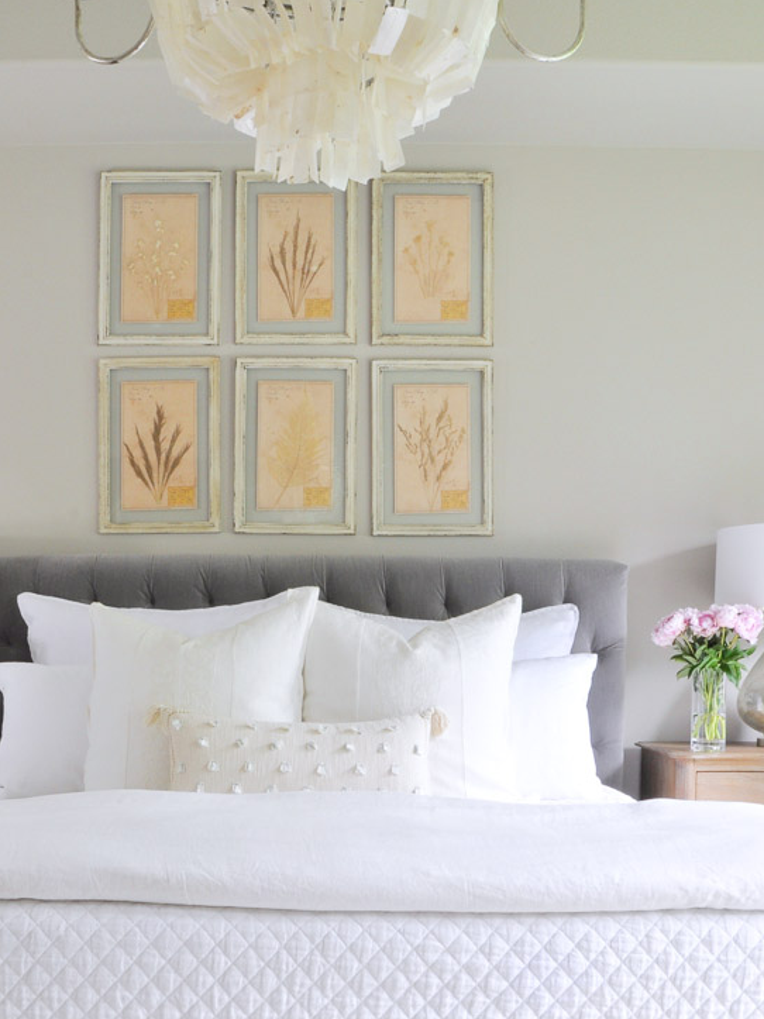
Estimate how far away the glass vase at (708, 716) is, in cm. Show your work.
Edges: (708, 670), (707, 752)
Real span ~ 23.0 cm
Apparent span = sqrt((708 - 707)**2 + (752 - 670)**2) = 82 px
Focal length ~ 1170 px
Depth = focal length * real span / apparent span = 1170 * 23.0 / 82 = 328.2 cm
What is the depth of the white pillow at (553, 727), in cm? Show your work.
Edges: (553, 657), (555, 800)
Real span ~ 36.3 cm
Apparent span = sqrt((555 - 553)**2 + (800 - 657)**2) = 143 px
Depth = focal length * real span / apparent span = 1170 * 36.3 / 143 = 297.0 cm
